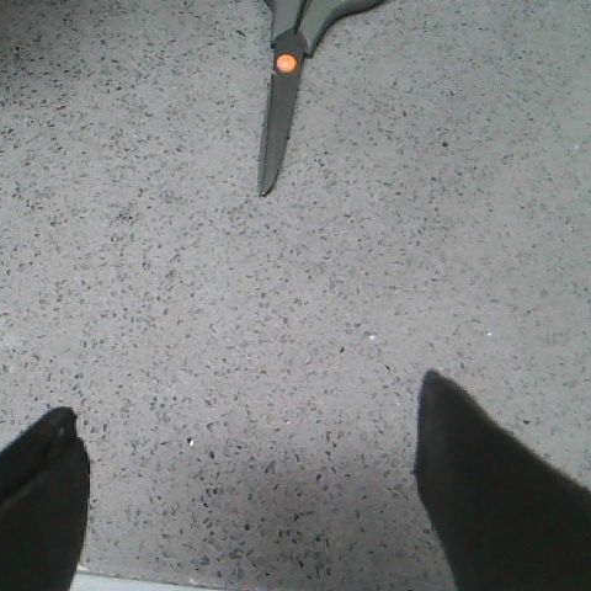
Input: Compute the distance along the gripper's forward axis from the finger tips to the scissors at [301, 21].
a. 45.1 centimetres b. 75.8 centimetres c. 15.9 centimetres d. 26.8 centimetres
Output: d
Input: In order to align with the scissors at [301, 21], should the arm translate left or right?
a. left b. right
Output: b
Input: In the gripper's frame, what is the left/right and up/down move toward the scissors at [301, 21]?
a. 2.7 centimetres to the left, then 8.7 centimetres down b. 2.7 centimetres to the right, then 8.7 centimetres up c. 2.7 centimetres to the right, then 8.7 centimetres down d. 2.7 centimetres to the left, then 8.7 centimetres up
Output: b
